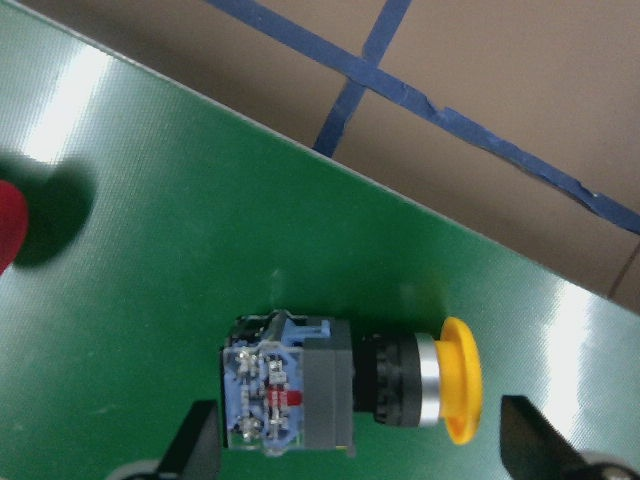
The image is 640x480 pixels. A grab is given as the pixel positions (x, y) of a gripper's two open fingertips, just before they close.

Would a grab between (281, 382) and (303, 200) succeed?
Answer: No

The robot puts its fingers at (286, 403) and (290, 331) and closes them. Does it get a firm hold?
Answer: No

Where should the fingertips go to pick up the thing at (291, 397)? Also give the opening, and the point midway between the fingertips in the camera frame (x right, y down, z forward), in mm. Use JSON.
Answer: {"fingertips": [[287, 464], [289, 261]], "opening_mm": 73, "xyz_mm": [-11, 43, 155]}

